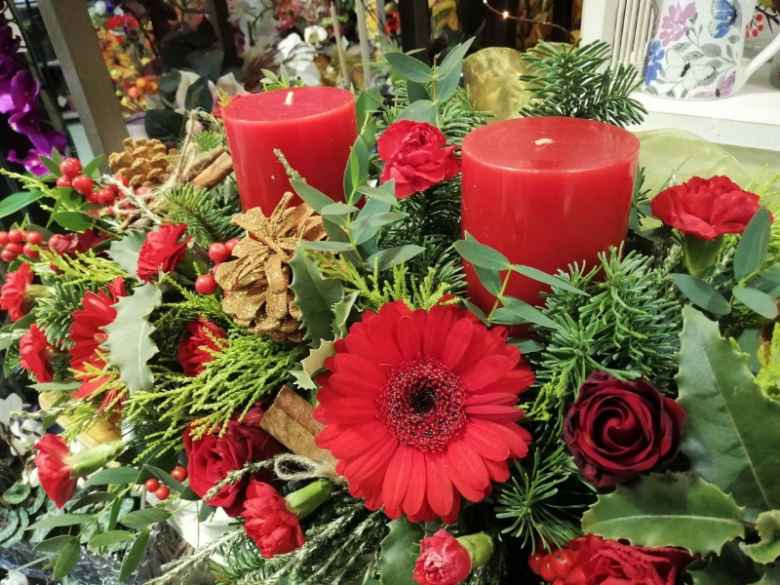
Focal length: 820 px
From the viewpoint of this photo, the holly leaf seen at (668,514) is 13 in away.
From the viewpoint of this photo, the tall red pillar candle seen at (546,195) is 15 in away.
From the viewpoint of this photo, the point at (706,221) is 15 in away.
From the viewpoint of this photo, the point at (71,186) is 22 in away.
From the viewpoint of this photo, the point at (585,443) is 14 in away.
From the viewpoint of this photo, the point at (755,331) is 16 in away.
